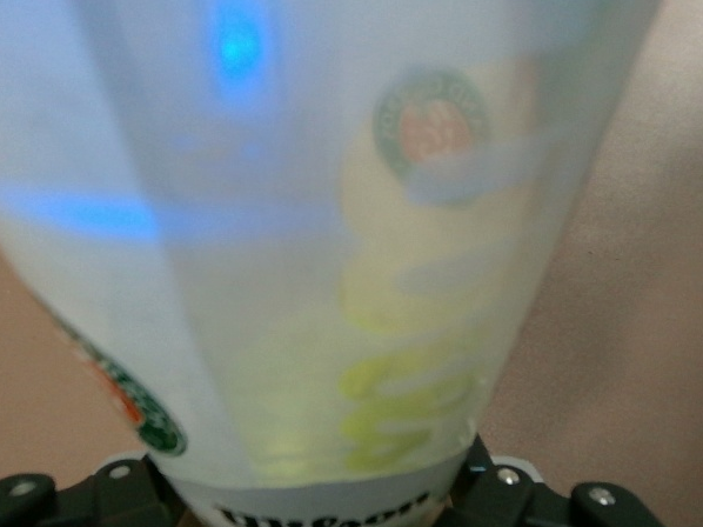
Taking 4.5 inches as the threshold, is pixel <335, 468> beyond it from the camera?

no

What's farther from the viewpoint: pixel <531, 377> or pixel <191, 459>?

pixel <531, 377>

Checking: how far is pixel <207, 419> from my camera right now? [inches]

2.8 inches

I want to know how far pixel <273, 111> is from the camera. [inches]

2.4 inches

